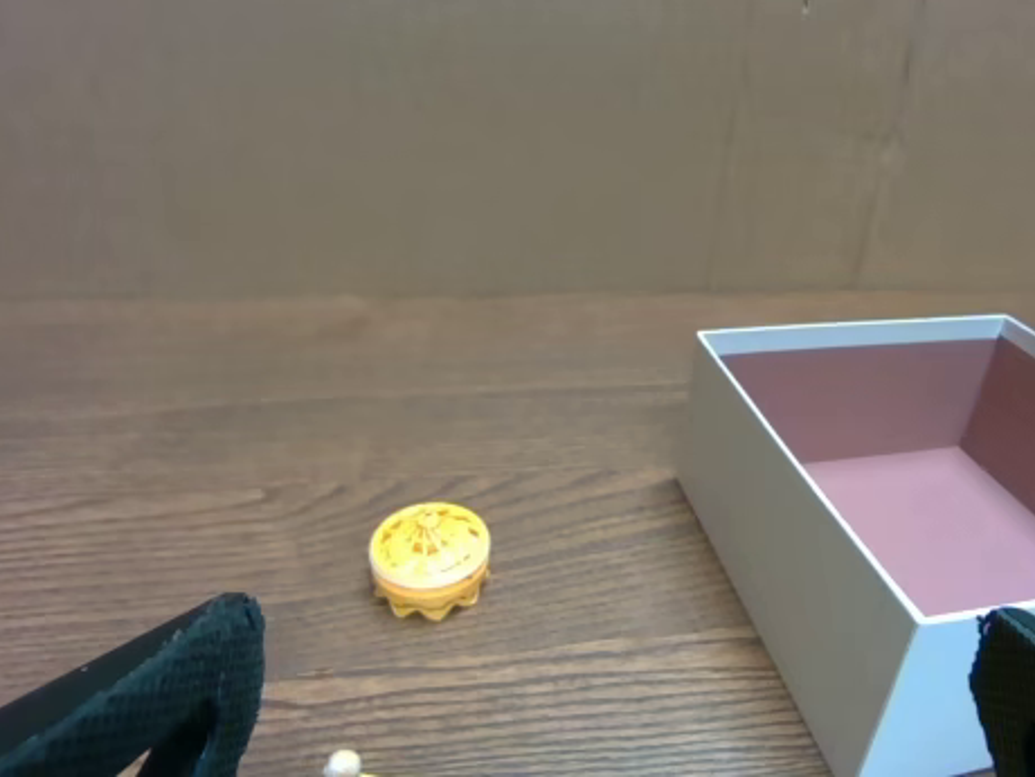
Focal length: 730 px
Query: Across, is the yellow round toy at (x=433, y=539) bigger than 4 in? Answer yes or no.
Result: No
